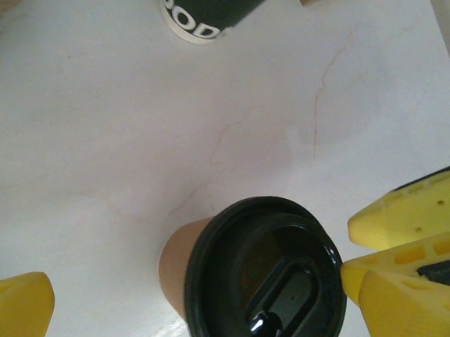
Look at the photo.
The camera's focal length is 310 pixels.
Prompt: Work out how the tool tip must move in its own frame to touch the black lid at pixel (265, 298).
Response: right by 26 millimeters, then down by 32 millimeters, then forward by 25 millimeters

